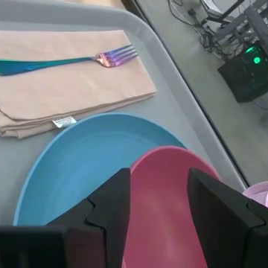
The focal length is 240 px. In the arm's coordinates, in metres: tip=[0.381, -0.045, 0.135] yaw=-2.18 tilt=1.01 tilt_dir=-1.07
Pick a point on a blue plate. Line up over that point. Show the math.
Blue plate: at (83, 155)
Going straight down, the gripper lands at: (52, 220)
Error right in the picture ≈ 0.019 m
Error up in the picture ≈ 0.065 m
Picture right, in the arm's axes = (cos(yaw), sin(yaw)) = (cos(-2.18), sin(-2.18)) = (-0.572, -0.820)
Picture up, in the arm's axes = (-sin(yaw), cos(yaw)) = (0.820, -0.572)
Move = error right × picture right + error up × picture up = 0.019 × (-0.572, -0.820) + 0.065 × (0.820, -0.572) = (0.042, -0.053) m
New position = tip + move = (0.381, -0.045) + (0.042, -0.053) = (0.423, -0.098) m
Distance to move = √(0.042² + (-0.053)²) = 0.068 m
Lined up to begin with (within 0.02 m)? 0.068 ≥ 0.02, so no
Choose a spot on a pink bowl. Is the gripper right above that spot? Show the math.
Pink bowl: at (173, 167)
Going straight down, the gripper lands at: (52, 220)
Error right in the picture ≈ 0.093 m
Error up in the picture ≈ 0.052 m
Picture right, in the arm's axes = (cos(yaw), sin(yaw)) = (cos(-2.18), sin(-2.18)) = (-0.572, -0.820)
Picture up, in the arm's axes = (-sin(yaw), cos(yaw)) = (0.820, -0.572)
Move = error right × picture right + error up × picture up = 0.093 × (-0.572, -0.820) + 0.052 × (0.820, -0.572) = (-0.011, -0.106) m
New position = tip + move = (0.381, -0.045) + (-0.011, -0.106) = (0.370, -0.151) m
Distance to move = √((-0.011)² + (-0.106)²) = 0.107 m
Lined up (within 0.02 m)? 0.107 ≥ 0.02, so no
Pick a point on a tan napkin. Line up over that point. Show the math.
Tan napkin: at (62, 88)
Going straight down, the gripper lands at: (52, 220)
Error right in the picture ≈ -0.014 m, ignoring height (the point only appears right of the landing spot because of the viewpoint)
Error up in the picture ≈ 0.139 m
Picture right, in the arm's axes = (cos(yaw), sin(yaw)) = (cos(-2.18), sin(-2.18)) = (-0.572, -0.820)
Picture up, in the arm's axes = (-sin(yaw), cos(yaw)) = (0.820, -0.572)
Move = error right × picture right + error up × picture up = -0.014 × (-0.572, -0.820) + 0.139 × (0.820, -0.572) = (0.122, -0.068) m
New position = tip + move = (0.381, -0.045) + (0.122, -0.068) = (0.503, -0.113) m
Distance to move = √(0.122² + (-0.068)²) = 0.140 m
Lined up to begin with (within 0.02 m)? 0.140 ≥ 0.02, so no
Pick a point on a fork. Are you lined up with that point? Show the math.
Fork: at (62, 61)
Going straight down, the gripper lands at: (52, 220)
Error right in the picture ≈ -0.020 m, ignoring height (the point only appears right of the landing spot because of the viewpoint)
Error up in the picture ≈ 0.179 m
Picture right, in the arm's axes = (cos(yaw), sin(yaw)) = (cos(-2.18), sin(-2.18)) = (-0.572, -0.820)
Picture up, in the arm's axes = (-sin(yaw), cos(yaw)) = (0.820, -0.572)
Move = error right × picture right + error up × picture up = -0.020 × (-0.572, -0.820) + 0.179 × (0.820, -0.572) = (0.158, -0.086) m
New position = tip + move = (0.381, -0.045) + (0.158, -0.086) = (0.539, -0.131) m
Distance to move = √(0.158² + (-0.086)²) = 0.180 m
Lined up (within 0.02 m)? 0.180 ≥ 0.02, so no
